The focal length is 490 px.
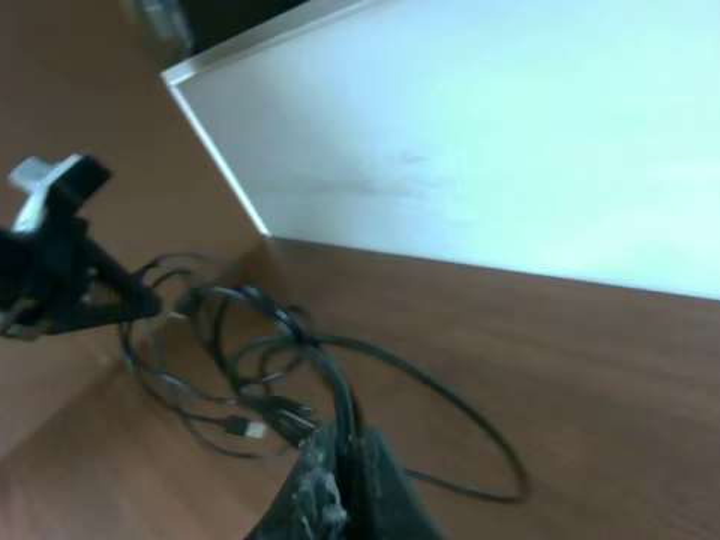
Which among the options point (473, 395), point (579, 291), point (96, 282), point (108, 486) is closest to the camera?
point (96, 282)

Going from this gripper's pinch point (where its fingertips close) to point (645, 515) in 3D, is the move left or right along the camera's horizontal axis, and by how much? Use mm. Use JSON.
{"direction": "right", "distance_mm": 216}

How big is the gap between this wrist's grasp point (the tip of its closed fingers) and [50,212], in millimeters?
310

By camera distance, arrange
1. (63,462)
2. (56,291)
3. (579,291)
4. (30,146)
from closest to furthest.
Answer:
(56,291) → (579,291) → (63,462) → (30,146)

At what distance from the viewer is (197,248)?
100.1cm

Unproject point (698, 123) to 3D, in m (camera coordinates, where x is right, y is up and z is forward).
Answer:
(0.279, 0.121, 0.401)

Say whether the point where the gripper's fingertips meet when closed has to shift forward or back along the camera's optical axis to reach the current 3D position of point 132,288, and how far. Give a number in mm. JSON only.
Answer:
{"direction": "forward", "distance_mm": 271}

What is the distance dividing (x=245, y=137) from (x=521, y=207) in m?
0.54

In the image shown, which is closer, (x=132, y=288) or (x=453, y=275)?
(x=132, y=288)

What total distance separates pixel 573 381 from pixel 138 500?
20.76 inches

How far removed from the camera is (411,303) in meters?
0.69

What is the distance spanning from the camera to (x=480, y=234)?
25.71 inches

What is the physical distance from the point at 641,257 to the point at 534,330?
13.5cm

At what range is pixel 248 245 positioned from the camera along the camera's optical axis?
1083 mm

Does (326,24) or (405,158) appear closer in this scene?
(326,24)

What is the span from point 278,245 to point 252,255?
0.06m

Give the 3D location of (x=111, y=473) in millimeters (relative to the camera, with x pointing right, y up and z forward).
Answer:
(-340, -278, 659)

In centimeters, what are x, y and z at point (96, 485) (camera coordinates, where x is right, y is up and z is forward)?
(-35.7, -29.2, 65.2)

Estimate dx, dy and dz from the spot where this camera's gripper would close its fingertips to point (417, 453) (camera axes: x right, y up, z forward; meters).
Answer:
(0.059, -0.149, 0.394)

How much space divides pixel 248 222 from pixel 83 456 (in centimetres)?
55.2

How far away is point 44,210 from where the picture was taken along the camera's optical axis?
1.080 ft

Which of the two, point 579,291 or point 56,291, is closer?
point 56,291

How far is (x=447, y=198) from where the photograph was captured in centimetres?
65.2

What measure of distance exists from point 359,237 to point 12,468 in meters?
0.68

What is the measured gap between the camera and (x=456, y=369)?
0.56 metres

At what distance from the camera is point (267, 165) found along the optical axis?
90.6 cm

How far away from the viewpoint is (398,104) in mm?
599
